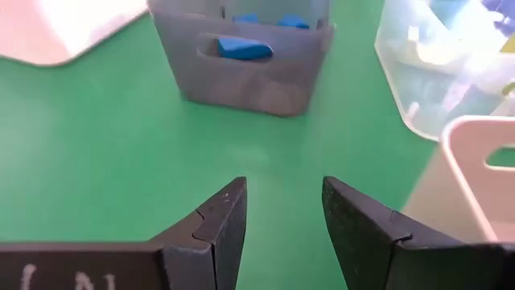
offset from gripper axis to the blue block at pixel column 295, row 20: Right 3.3 centimeters and up 9.3 centimeters
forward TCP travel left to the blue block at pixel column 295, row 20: 25.5 centimeters
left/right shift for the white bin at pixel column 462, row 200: Right 6.5 centimeters
